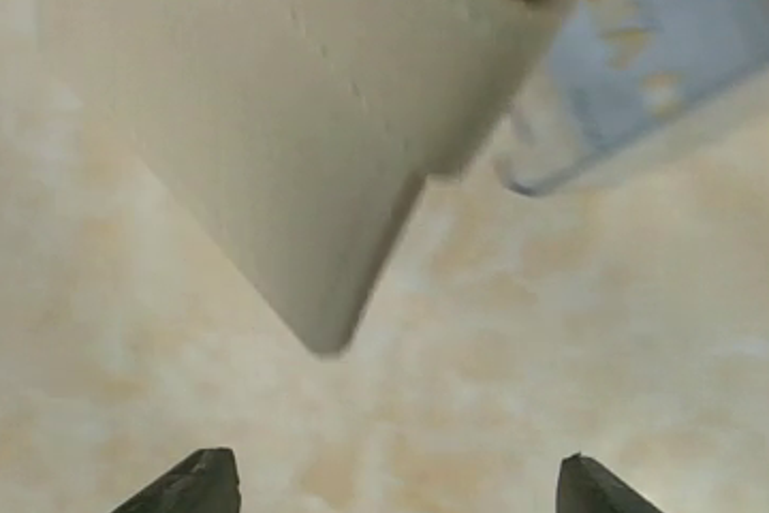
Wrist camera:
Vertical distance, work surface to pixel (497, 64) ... 20.0cm
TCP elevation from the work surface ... 16.2cm
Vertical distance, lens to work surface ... 28.1cm
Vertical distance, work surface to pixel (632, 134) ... 1.7cm
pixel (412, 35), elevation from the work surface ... 20.2cm
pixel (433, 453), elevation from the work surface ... 0.0cm
